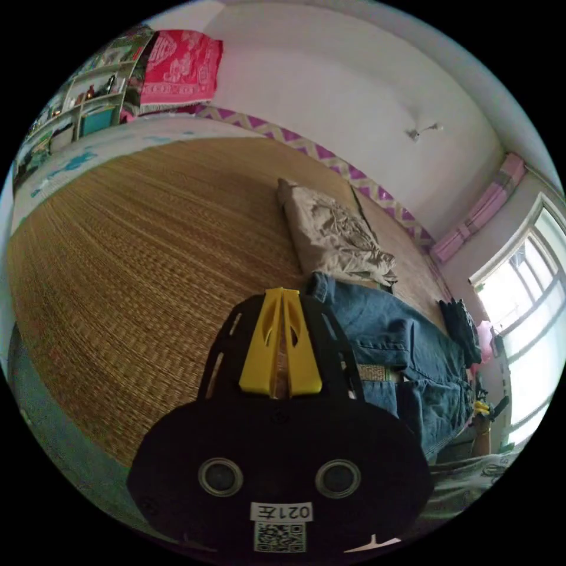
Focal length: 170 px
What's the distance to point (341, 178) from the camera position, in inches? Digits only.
55.2
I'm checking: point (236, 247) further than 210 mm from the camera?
yes
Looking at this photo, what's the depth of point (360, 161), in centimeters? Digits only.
138.6
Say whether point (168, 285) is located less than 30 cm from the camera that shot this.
yes
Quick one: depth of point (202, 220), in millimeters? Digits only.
293
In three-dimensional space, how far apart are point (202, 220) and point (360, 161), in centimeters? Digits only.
191.6
